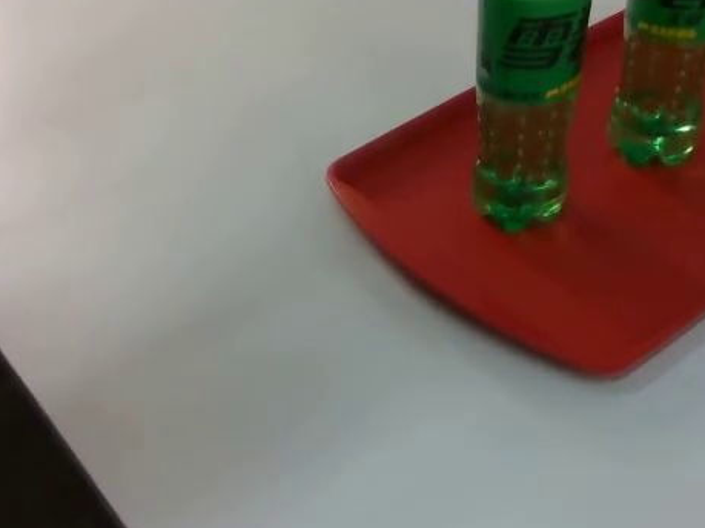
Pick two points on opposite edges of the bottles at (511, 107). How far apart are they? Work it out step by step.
Physical size: about 5.4 cm
Edge pixels: (478, 106), (572, 109)
Size in the image = sqrt((572 - 478)^2 + (109 - 106)^2) = 94 px
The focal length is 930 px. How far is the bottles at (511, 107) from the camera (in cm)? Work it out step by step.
Distance from the camera = focal length * physical size / size in the image = 930 * 5.4 / 94 = 53.4 cm
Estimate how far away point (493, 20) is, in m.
0.505
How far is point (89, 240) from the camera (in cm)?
61.9
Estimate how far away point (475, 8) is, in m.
0.808
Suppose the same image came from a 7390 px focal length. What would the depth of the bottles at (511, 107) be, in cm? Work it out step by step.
Distance from the camera = focal length * physical size / size in the image = 7390 * 5.4 / 94 = 424.5 cm
